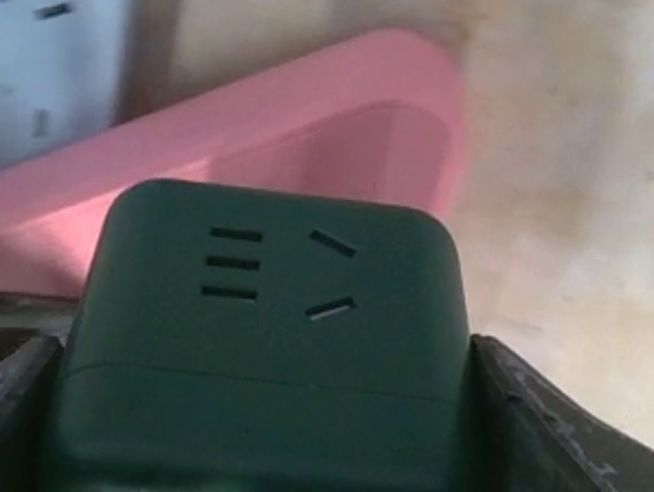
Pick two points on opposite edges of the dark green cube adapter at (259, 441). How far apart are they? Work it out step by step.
Real span ≈ 5.2 cm
Endpoints: (49, 422), (477, 462)
Span in the image = √((477 - 49)² + (462 - 422)²) = 430 px
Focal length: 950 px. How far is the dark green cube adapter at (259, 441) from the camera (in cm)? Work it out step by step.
Depth = focal length × real span / span in the image = 950 × 5.2 / 430 = 11.5 cm
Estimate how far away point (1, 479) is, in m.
0.106
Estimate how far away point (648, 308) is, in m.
0.210
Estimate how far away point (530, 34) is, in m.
0.192
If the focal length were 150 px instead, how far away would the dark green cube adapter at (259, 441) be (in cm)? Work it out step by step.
Depth = focal length × real span / span in the image = 150 × 5.2 / 430 = 1.8 cm
